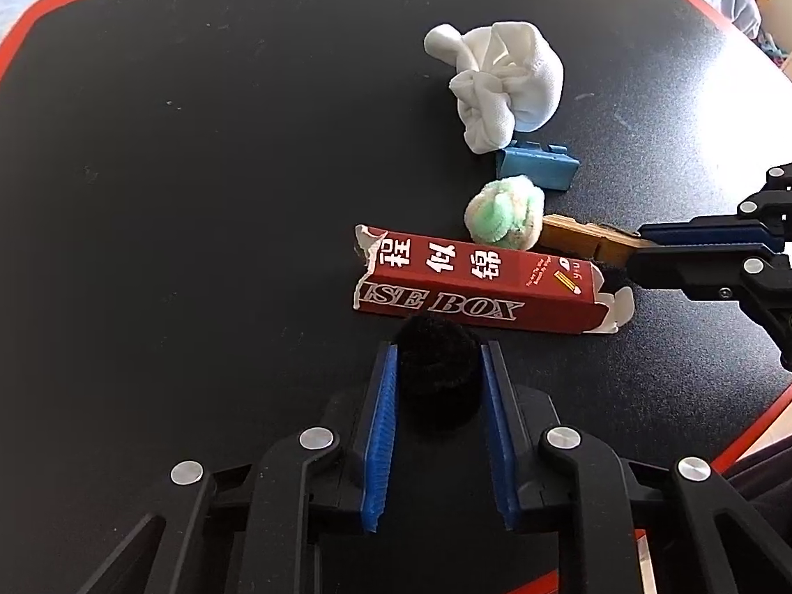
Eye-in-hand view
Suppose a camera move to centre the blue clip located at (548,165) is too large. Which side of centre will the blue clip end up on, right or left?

left

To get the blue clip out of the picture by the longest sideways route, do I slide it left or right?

left

